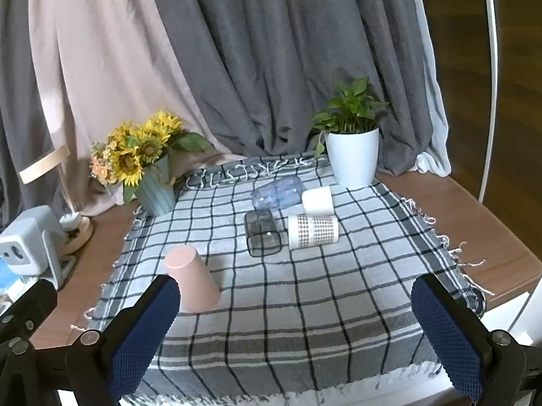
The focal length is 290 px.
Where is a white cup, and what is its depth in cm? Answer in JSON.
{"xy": [317, 199], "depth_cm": 61.3}
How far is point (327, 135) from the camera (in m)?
0.678
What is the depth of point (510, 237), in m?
0.475
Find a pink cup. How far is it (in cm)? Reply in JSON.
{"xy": [185, 266], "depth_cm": 40.7}
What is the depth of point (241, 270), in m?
0.528
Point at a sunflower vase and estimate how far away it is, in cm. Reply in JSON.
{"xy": [154, 192], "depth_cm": 70.9}
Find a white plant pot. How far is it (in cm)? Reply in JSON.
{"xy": [354, 153], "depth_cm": 67.2}
